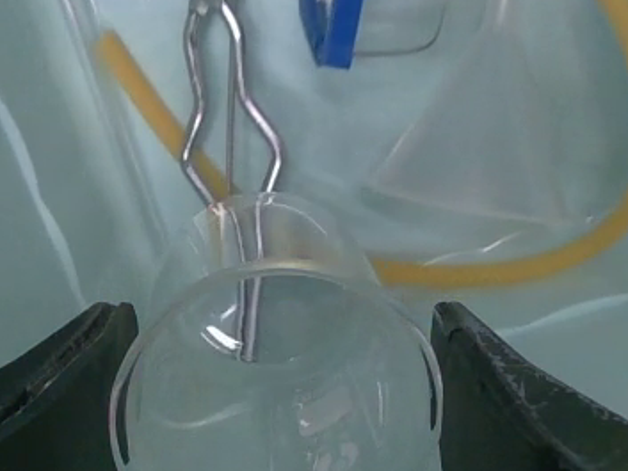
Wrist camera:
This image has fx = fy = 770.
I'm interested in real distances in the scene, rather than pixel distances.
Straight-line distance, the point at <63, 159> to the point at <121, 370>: 133mm.
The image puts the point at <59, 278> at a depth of 238mm.
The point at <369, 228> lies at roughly 253mm from the camera.
